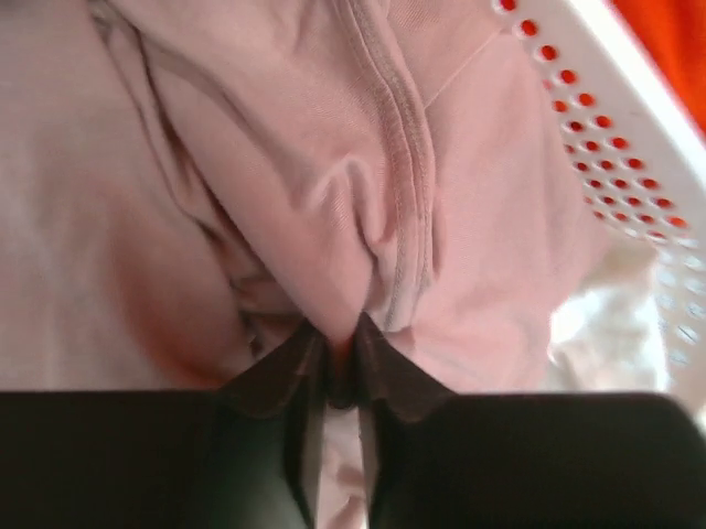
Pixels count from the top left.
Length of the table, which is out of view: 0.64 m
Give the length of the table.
0.64 m

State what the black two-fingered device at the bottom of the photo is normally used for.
Gripping and holding objects

camera to the surface at column 512, row 207 distance pls
Give it in centimeters.
About 16.7 cm.

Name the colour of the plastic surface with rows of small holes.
The plastic surface with holes is white.

Work out how far the spot seen at column 332, row 198 is from the camera's viewpoint. Give it in centimeters.
The spot seen at column 332, row 198 sits about 12.6 cm away.

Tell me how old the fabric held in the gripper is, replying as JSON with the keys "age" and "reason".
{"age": null, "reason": "The photo can't show how old the fabric is."}

Q: distance between the surface at column 351, row 169 and the surface at column 324, row 266 (centimeters)?
Around 3.0 cm.

In three-dimensional space, how far apart are the surface at column 683, row 299 and the spot seen at column 332, row 198 (centimeters)?
Roughly 17.1 cm.

